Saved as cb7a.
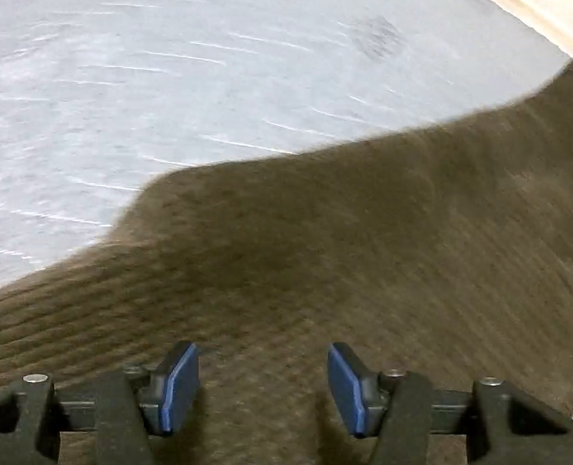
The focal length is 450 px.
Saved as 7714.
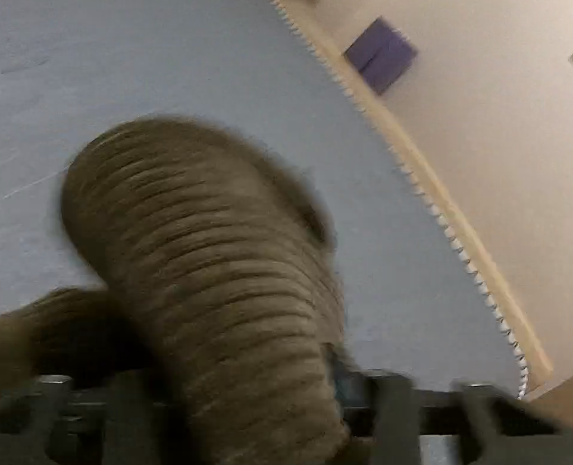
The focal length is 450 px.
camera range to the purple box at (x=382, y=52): 56.2 inches
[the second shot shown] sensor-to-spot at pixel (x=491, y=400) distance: 3.3 inches
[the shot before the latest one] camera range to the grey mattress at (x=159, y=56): 15.3 inches
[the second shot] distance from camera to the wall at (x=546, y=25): 47.0 inches
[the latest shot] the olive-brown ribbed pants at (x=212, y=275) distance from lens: 3.7 inches
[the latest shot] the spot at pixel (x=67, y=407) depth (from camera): 3.1 inches
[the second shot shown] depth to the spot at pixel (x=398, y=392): 3.7 inches
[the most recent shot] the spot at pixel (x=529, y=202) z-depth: 48.2 inches
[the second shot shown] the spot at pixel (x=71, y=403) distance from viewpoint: 3.2 inches
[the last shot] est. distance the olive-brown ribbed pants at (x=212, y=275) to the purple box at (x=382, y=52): 59.8 inches
